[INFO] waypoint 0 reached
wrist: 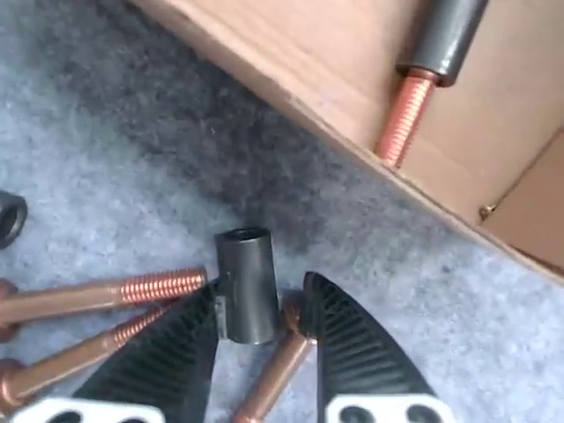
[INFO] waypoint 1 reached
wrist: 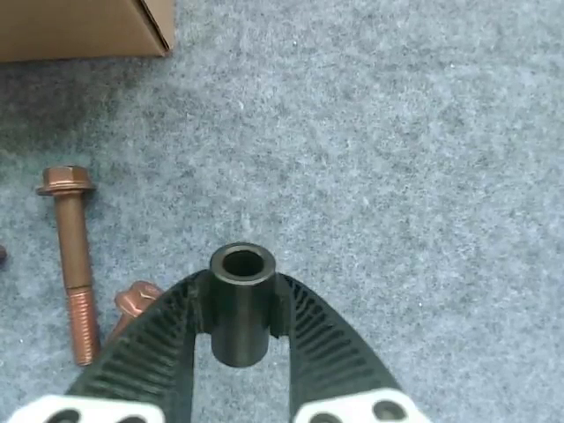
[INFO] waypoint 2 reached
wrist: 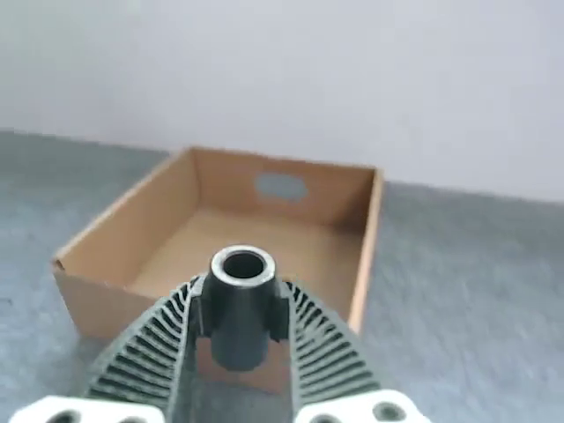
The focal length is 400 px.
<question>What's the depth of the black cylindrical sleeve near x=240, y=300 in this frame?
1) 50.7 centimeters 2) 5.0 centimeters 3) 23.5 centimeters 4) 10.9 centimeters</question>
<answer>4) 10.9 centimeters</answer>
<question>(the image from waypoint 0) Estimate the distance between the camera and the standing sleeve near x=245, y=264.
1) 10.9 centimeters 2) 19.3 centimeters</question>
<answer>1) 10.9 centimeters</answer>
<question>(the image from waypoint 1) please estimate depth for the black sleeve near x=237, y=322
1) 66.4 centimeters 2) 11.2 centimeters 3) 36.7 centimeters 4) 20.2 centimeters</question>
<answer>2) 11.2 centimeters</answer>
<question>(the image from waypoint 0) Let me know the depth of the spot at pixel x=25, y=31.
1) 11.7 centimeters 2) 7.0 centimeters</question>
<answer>1) 11.7 centimeters</answer>
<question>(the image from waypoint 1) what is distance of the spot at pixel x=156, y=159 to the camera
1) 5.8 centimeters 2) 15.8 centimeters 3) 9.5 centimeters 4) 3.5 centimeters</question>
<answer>2) 15.8 centimeters</answer>
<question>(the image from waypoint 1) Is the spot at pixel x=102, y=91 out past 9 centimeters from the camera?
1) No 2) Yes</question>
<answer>2) Yes</answer>
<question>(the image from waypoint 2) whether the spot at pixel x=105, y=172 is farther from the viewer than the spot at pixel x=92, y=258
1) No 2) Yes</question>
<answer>2) Yes</answer>
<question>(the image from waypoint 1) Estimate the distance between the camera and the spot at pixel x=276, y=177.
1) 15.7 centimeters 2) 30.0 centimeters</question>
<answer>1) 15.7 centimeters</answer>
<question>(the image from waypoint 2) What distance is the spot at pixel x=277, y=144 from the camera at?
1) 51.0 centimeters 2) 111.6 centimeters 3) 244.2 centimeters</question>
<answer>1) 51.0 centimeters</answer>
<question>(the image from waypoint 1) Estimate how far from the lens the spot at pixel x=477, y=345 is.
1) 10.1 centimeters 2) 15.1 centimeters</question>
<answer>2) 15.1 centimeters</answer>
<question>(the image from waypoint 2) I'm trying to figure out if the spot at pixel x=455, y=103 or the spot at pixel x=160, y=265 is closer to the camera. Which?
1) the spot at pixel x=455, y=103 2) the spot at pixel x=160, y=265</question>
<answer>2) the spot at pixel x=160, y=265</answer>
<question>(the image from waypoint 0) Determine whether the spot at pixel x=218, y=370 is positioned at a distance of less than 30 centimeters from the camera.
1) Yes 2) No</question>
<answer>1) Yes</answer>
